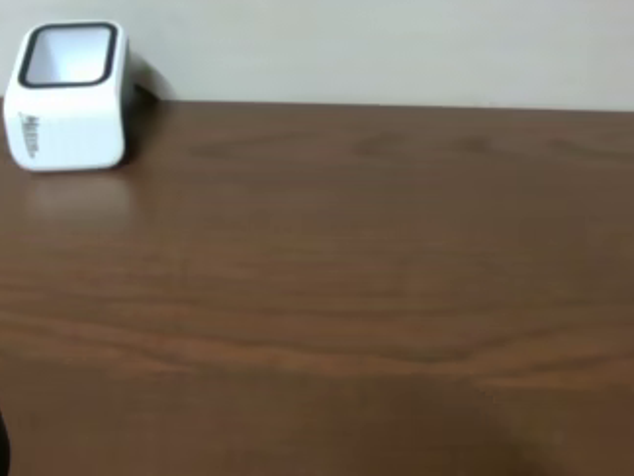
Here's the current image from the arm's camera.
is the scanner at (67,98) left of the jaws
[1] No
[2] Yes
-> 2
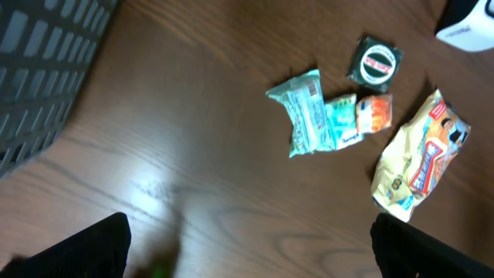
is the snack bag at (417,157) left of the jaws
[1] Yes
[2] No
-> 2
